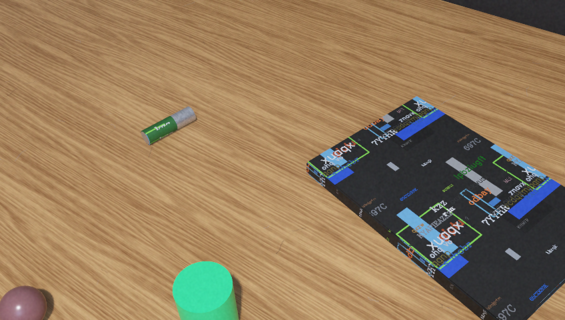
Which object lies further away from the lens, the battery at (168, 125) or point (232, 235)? The battery at (168, 125)
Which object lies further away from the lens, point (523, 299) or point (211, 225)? Point (211, 225)
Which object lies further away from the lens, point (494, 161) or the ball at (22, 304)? Point (494, 161)
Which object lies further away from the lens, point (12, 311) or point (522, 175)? Point (522, 175)
